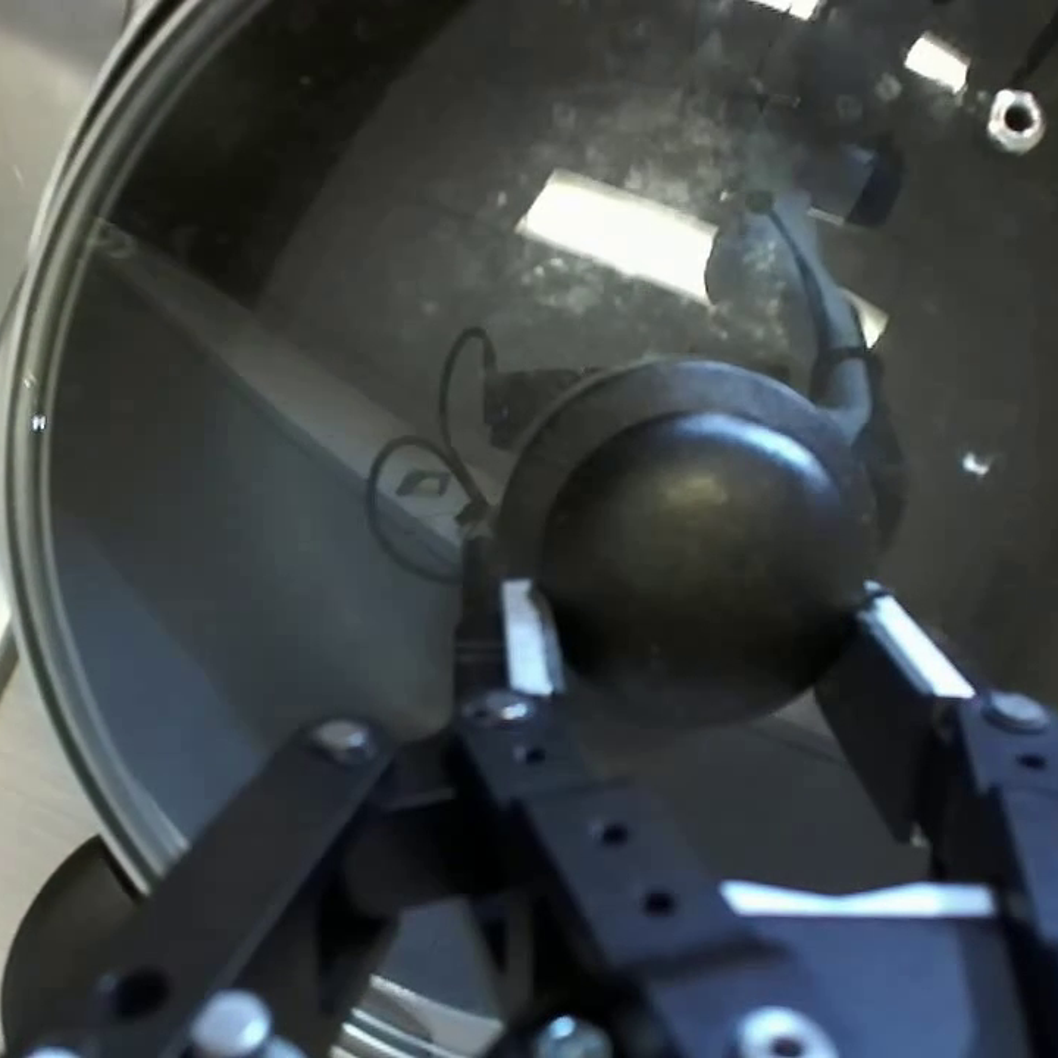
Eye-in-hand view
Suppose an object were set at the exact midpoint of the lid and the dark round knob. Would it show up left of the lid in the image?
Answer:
yes
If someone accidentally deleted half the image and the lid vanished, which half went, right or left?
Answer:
right
